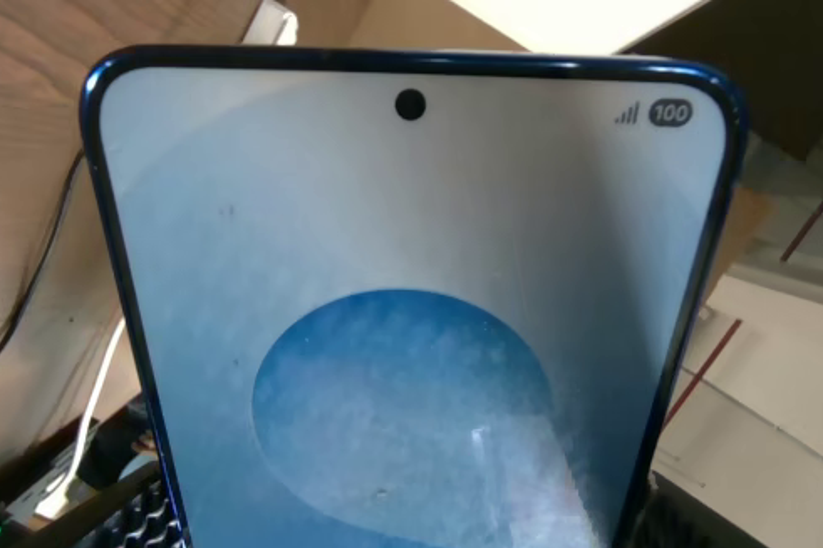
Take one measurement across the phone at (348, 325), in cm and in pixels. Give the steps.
Physical size ≈ 7.6 cm
Endpoints: (129, 325), (688, 325)
Apparent size = 688 - 129 = 559 px
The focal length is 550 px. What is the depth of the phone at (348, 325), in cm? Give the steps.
Depth = focal length · physical size / apparent size = 550 · 7.6 / 559 = 7.5 cm
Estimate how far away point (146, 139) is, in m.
0.06
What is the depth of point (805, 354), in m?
2.44
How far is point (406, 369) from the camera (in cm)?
7.7
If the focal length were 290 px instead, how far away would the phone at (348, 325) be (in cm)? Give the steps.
Depth = focal length · physical size / apparent size = 290 · 7.6 / 559 = 3.9 cm
